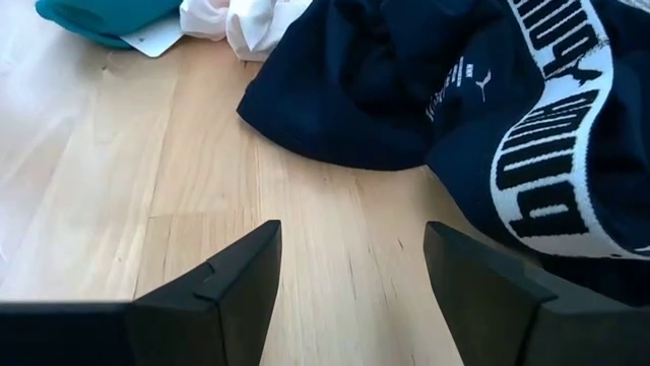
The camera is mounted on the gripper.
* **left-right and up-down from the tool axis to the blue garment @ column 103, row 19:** 0.151 metres left / 0.080 metres up
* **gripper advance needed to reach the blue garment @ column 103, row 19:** 0.134 metres
